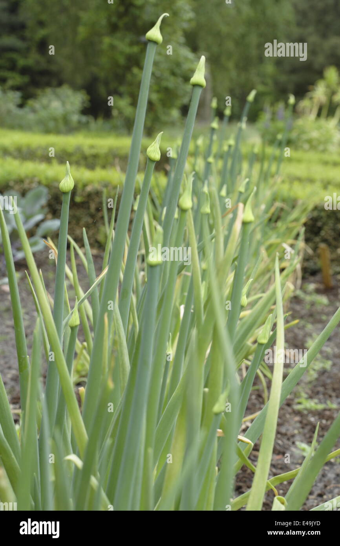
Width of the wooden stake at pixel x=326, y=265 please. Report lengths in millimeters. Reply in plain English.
In reality, the wooden stake at pixel x=326, y=265 is 52 millimeters wide.

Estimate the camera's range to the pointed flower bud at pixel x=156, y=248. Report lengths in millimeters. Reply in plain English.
The distance between the lens and the pointed flower bud at pixel x=156, y=248 is 1025 millimeters.

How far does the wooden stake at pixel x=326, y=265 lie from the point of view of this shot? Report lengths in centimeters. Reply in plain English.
Along the camera's viewing axis, the wooden stake at pixel x=326, y=265 is 412.4 centimeters out.

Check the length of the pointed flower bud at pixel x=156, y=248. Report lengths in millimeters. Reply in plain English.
From one end to the other, the pointed flower bud at pixel x=156, y=248 is roughly 55 millimeters.

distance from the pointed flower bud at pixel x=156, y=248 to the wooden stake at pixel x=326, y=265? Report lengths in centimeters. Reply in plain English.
The distance from the pointed flower bud at pixel x=156, y=248 to the wooden stake at pixel x=326, y=265 is 322.2 centimeters.

